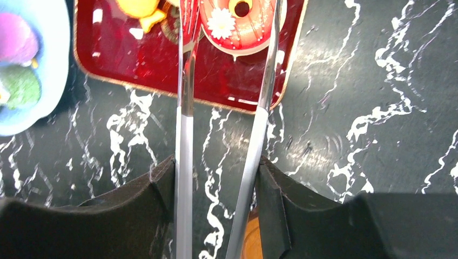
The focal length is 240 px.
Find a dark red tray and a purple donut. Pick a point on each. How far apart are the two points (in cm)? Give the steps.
Dark red tray: at (126, 60), depth ≈ 27.3 cm
Purple donut: at (18, 37), depth ≈ 25.3 cm
Gap across the image ≈ 11.2 cm
Depth gap = 27.3 - 25.3 = 2.0 cm
Total distance = √(gap across the image² + depth gap²) = √(11.2² + 2.0²) = 11.4 cm
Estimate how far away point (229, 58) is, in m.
0.251
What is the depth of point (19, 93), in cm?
28.2
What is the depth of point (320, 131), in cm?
25.3
